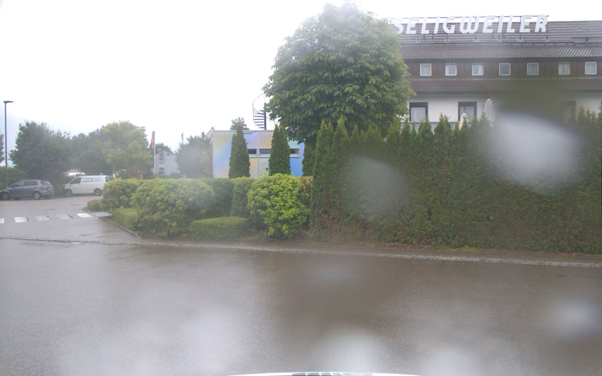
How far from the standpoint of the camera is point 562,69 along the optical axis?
37.0 metres

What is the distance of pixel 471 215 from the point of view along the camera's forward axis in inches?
459

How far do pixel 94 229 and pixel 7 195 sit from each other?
29.2 meters

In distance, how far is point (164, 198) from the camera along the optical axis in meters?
14.6

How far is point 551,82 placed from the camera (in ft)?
108

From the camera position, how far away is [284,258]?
1333 centimetres

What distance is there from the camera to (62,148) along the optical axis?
161 ft

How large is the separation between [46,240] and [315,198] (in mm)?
8135

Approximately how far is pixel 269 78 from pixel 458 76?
19.4 metres

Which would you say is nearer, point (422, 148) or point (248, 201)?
point (422, 148)

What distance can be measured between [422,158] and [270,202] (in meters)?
4.06

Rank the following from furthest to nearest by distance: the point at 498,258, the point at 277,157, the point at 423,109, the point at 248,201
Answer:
the point at 423,109, the point at 277,157, the point at 248,201, the point at 498,258

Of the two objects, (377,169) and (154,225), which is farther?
(154,225)

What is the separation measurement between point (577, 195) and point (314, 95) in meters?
8.65

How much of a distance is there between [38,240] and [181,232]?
4.25 meters

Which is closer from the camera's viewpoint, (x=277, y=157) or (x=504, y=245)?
(x=504, y=245)

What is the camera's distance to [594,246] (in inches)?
424

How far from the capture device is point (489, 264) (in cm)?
1152

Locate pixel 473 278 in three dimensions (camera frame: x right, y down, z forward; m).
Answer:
(3.83, 2.02, 11.55)

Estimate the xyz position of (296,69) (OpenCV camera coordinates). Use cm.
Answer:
(-34, -381, 1753)

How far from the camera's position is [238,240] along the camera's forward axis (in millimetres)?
13904

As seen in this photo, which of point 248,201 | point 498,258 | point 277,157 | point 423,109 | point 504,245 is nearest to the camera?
point 498,258

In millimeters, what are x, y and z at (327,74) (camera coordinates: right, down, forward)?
(700, -3406, 16318)
